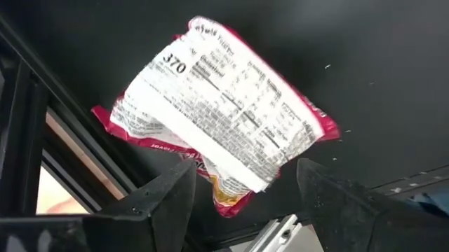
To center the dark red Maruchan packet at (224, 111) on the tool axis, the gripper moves 1.1 cm to the left and 2.6 cm up.
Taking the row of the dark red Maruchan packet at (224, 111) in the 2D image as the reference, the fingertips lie below it.
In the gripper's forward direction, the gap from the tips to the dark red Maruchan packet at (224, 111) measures 0.7 cm.
